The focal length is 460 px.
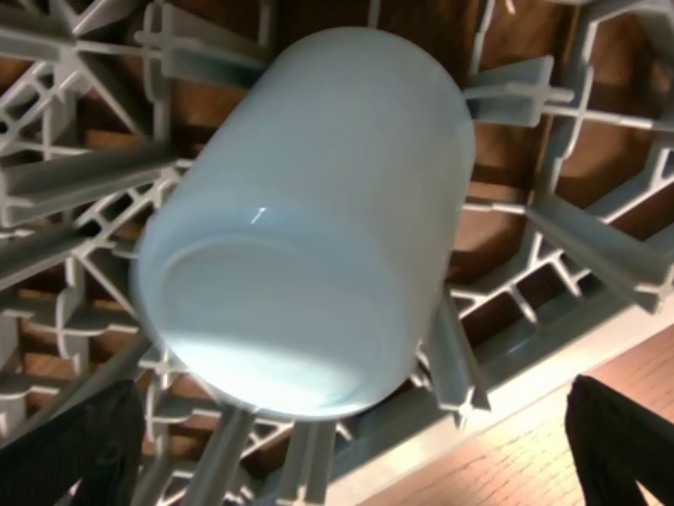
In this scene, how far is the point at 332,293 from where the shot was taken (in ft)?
0.267

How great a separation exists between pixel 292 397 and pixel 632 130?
16.6 centimetres

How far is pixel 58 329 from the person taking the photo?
192mm

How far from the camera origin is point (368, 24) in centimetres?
16.2

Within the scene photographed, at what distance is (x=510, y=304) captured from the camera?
0.635 ft

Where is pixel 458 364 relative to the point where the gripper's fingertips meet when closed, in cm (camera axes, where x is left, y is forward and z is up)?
(-2.8, 2.6, 0.4)

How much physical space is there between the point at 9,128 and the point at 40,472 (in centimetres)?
16.0

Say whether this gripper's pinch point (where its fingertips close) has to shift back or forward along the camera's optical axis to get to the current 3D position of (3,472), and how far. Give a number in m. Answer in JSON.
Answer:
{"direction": "back", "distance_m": 0.033}

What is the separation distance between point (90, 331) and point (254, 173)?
0.489 feet

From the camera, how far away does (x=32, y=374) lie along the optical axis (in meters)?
0.223

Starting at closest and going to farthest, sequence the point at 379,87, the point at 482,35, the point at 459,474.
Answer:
the point at 379,87
the point at 482,35
the point at 459,474

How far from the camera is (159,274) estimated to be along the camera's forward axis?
0.087 metres

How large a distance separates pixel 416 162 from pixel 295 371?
0.050 m

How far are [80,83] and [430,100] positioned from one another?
135 millimetres

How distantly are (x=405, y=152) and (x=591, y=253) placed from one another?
0.064m

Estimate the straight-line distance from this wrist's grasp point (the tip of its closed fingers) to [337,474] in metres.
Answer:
0.126

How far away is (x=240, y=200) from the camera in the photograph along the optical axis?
8.1cm

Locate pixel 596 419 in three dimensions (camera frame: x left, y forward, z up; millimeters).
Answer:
(-50, 86, -32)

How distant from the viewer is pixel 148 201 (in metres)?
0.181

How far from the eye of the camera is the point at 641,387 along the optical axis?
212mm

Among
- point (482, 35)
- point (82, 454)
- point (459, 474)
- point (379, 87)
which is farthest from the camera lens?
point (459, 474)

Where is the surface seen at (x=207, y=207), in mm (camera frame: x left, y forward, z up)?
(23, 82, 8)

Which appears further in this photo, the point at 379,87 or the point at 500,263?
the point at 500,263

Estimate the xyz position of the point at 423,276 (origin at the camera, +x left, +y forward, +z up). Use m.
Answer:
(-0.017, 0.090, -0.005)

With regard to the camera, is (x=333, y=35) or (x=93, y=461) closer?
(x=93, y=461)

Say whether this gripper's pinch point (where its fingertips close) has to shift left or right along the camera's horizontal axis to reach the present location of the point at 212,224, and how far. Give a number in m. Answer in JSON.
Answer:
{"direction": "left", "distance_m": 0.026}
